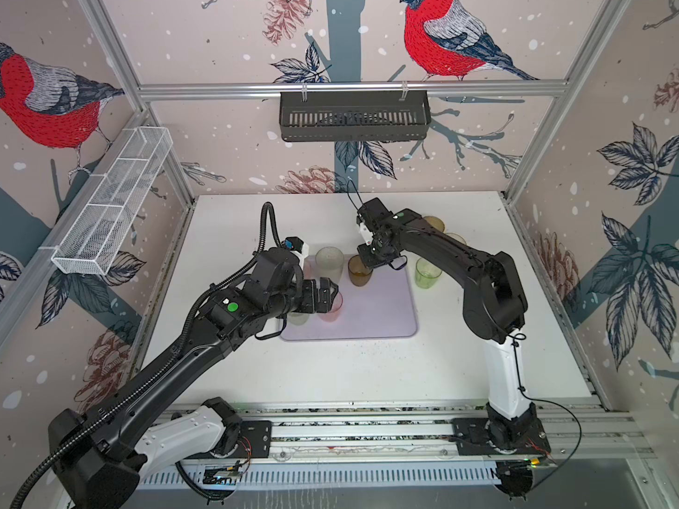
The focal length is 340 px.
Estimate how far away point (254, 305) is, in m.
0.549
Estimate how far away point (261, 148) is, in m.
1.124
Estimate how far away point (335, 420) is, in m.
0.783
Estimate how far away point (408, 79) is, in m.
0.949
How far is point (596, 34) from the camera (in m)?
0.823
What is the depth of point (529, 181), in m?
1.173
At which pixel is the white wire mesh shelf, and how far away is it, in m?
(89, 245), 0.710 m
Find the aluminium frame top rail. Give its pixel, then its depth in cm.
(144, 86), 93.7 cm
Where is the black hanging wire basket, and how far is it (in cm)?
(303, 118), 94.7 cm
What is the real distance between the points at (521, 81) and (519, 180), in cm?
36.8
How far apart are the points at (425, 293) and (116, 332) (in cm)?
83.4
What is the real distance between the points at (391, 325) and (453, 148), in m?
0.626
